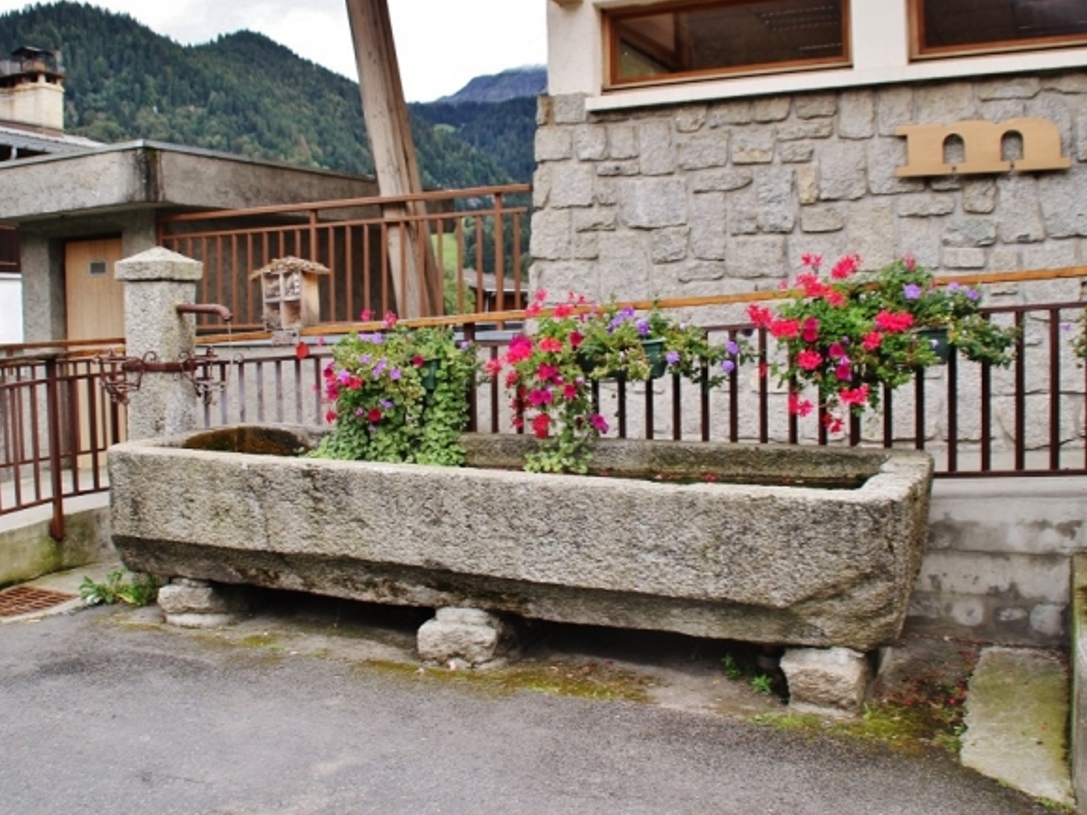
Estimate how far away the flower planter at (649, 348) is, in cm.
437.1
